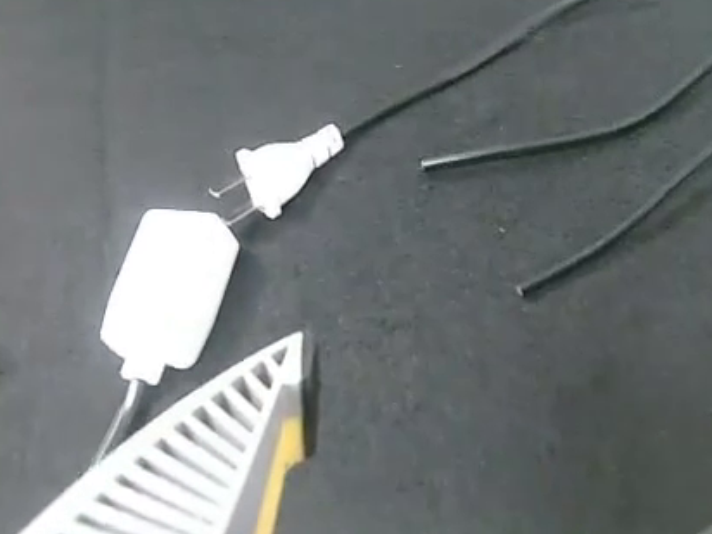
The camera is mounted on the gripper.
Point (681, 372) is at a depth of 22.7 cm.
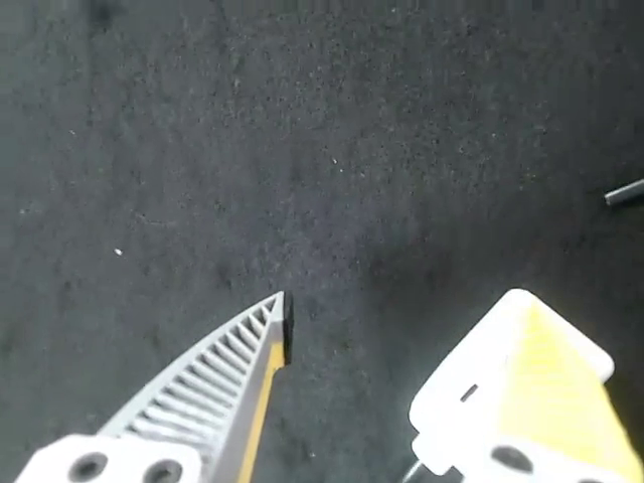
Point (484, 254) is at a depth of 14.5 cm.
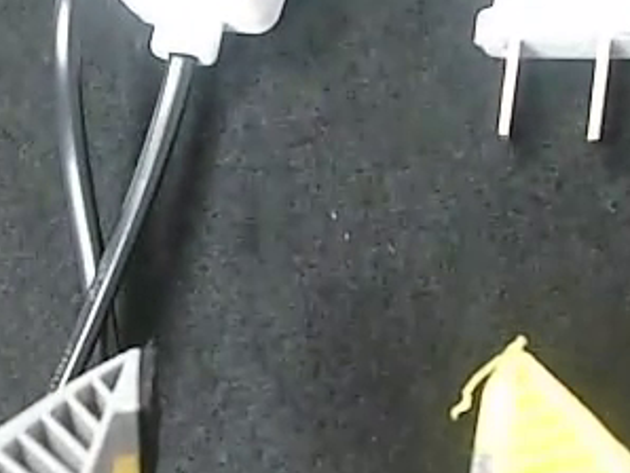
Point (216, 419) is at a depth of 15.8 cm.
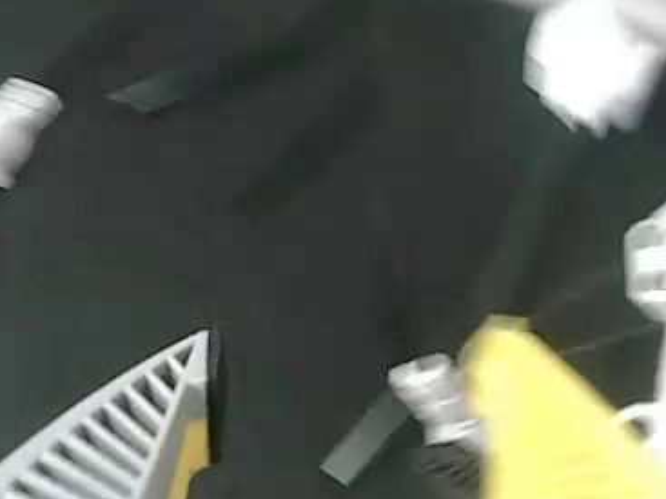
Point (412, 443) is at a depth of 23.9 cm.
